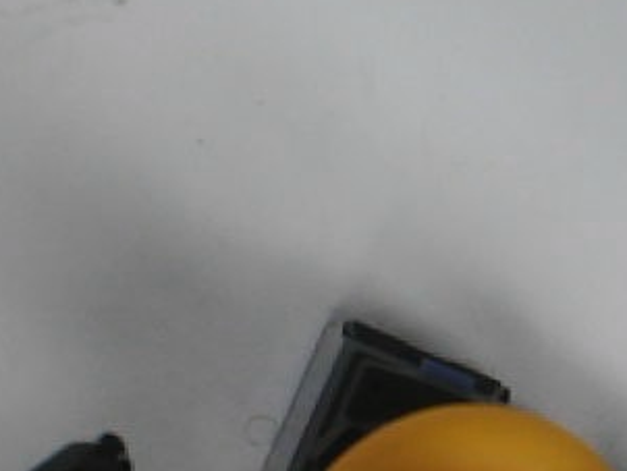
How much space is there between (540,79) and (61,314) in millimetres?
90

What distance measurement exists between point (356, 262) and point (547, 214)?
3.5cm

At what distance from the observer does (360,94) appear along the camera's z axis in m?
0.174

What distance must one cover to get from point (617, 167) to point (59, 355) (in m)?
0.100

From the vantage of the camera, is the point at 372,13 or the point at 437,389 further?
the point at 372,13

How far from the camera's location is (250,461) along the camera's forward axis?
173mm

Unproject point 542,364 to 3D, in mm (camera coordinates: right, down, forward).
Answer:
(41, 23, 177)

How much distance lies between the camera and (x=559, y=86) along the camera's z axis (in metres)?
0.177

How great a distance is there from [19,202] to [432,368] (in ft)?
0.234

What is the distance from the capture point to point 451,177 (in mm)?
175

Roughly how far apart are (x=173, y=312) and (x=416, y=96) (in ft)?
0.180

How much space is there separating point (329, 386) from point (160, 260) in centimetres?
4.0

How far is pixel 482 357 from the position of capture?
0.176 meters

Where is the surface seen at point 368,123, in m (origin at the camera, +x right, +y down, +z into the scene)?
(0.009, -0.019, 0.174)

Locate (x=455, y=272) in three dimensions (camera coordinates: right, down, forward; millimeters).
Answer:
(25, 6, 175)

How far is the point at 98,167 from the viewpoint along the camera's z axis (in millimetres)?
170

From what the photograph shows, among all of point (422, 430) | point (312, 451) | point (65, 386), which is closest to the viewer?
point (422, 430)

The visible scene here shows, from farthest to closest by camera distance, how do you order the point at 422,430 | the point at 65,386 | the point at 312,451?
the point at 65,386 > the point at 312,451 > the point at 422,430

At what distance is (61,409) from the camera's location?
0.556 ft

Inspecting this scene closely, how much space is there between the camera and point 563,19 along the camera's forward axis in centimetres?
17.7

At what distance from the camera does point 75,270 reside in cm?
16.9

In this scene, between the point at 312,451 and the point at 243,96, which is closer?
the point at 312,451

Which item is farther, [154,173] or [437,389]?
[154,173]
